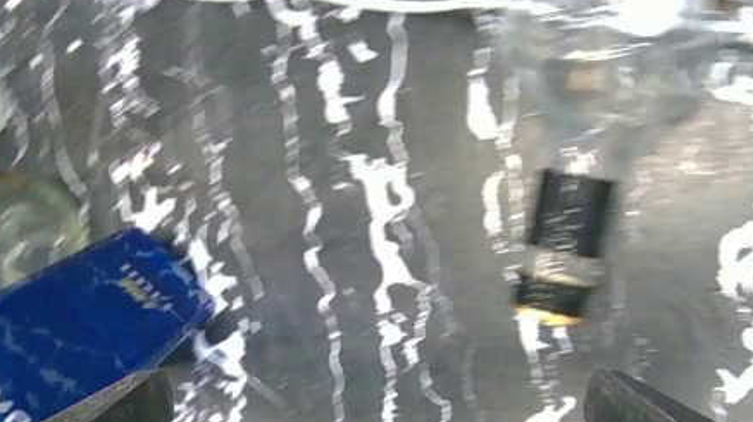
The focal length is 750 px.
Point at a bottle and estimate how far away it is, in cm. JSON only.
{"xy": [610, 49], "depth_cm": 30.7}
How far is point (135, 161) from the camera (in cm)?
39.4
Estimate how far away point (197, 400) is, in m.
0.393
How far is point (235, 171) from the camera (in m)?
0.375
